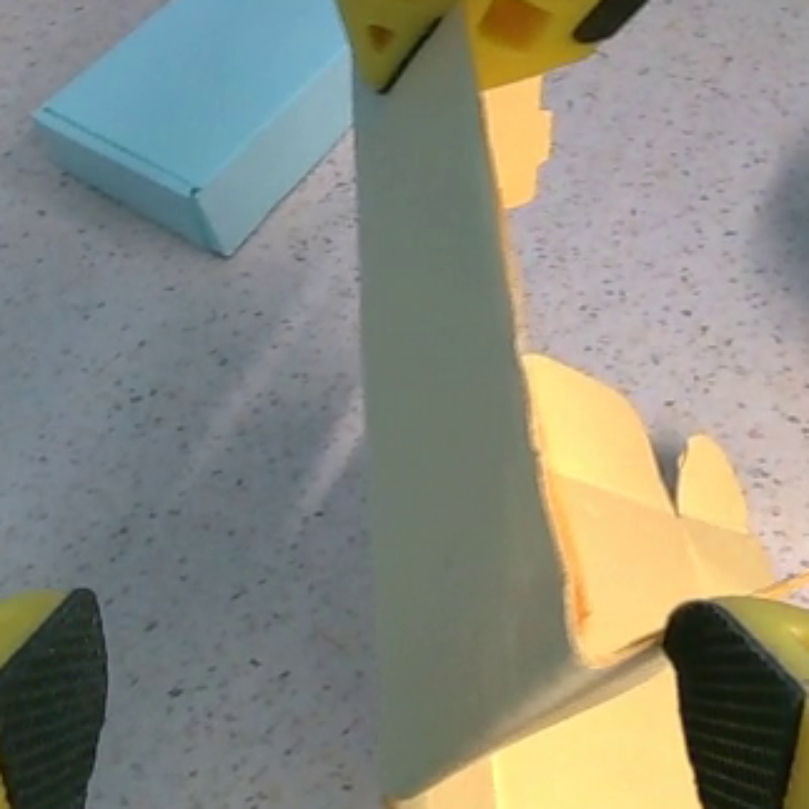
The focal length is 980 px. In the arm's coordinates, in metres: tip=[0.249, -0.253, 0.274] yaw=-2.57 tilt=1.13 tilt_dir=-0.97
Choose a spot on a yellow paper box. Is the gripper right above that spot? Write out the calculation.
Yellow paper box: at (537, 552)
Spot straight below the gripper: (402, 699)
Gap right in the image ~ 0.014 m
Gap up in the image ~ 0.007 m
Image right, in the arm's axes = (cos(yaw), sin(yaw)) = (cos(-2.57), sin(-2.57)) = (-0.841, -0.541)
Image up, in the arm's axes = (-sin(yaw), cos(yaw)) = (0.541, -0.841)
Move = gap right * image right + gap up * image up = 0.014 * (-0.841, -0.541) + 0.007 * (0.541, -0.841) = (-0.008, -0.013) m
Goal = tip + move = (0.249, -0.253) + (-0.008, -0.013) = (0.241, -0.266) m
Distance to move = sqrt((-0.008)**2 + (-0.013)**2) = 0.015 m
Lined up (within 0.02 m)? 0.015 < 0.02, so yes
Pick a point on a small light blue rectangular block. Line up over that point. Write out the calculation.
Small light blue rectangular block: at (219, 101)
Spot straight below the gripper: (402, 699)
Gap right in the image ~ -0.097 m
Gap up in the image ~ 0.318 m
Image right, in the arm's axes = (cos(yaw), sin(yaw)) = (cos(-2.57), sin(-2.57)) = (-0.841, -0.541)
Image up, in the arm's axes = (-sin(yaw), cos(yaw)) = (0.541, -0.841)
Move = gap right * image right + gap up * image up = -0.097 * (-0.841, -0.541) + 0.318 * (0.541, -0.841) = (0.254, -0.215) m
Goal = tip + move = (0.249, -0.253) + (0.254, -0.215) = (0.503, -0.468) m
Distance to move = sqrt(0.254**2 + (-0.215)**2) = 0.333 m
Lined up before moving (within 0.02 m)? 0.333 >= 0.02, so no
